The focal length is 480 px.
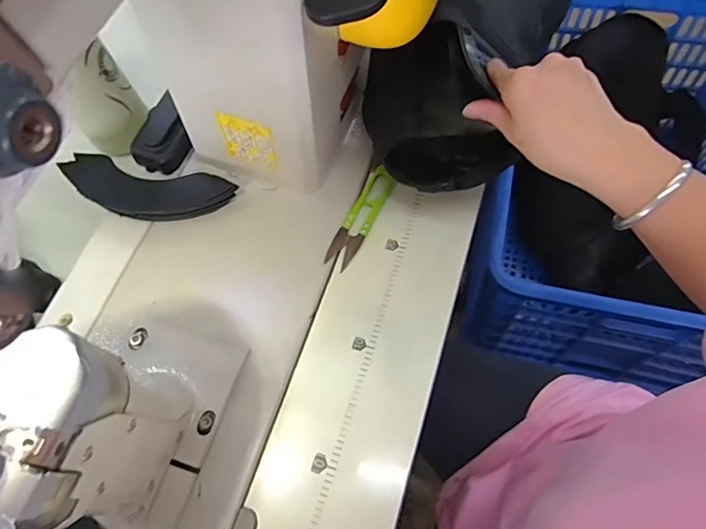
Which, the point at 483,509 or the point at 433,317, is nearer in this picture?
the point at 433,317

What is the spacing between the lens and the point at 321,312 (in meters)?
0.428

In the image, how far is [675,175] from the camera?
330 mm

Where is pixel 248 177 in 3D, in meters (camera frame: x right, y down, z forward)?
(-0.104, -0.086, 0.478)

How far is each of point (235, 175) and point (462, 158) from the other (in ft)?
0.732

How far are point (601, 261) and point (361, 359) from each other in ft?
1.973

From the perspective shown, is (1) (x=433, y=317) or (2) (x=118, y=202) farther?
(2) (x=118, y=202)

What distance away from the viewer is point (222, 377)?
0.396m

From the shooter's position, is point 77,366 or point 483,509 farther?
point 483,509

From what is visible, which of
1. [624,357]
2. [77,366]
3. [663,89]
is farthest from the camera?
[663,89]

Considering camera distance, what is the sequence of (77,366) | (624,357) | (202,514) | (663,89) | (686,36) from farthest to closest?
(663,89) → (686,36) → (624,357) → (202,514) → (77,366)

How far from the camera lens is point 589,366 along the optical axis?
0.798m

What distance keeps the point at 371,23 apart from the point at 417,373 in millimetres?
276

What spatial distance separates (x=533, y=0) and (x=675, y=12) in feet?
1.867

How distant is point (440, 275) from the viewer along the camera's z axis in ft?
1.414

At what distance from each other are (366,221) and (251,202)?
4.52 inches

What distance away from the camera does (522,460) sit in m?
0.481

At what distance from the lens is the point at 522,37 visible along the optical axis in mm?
444

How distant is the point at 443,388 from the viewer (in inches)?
21.42

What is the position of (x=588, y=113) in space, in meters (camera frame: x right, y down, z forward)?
(0.160, -0.103, 0.328)

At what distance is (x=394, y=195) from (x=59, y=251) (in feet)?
1.154

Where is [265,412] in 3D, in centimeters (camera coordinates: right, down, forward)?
(-7.1, 12.1, 39.3)

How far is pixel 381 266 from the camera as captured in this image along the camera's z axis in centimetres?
44.5
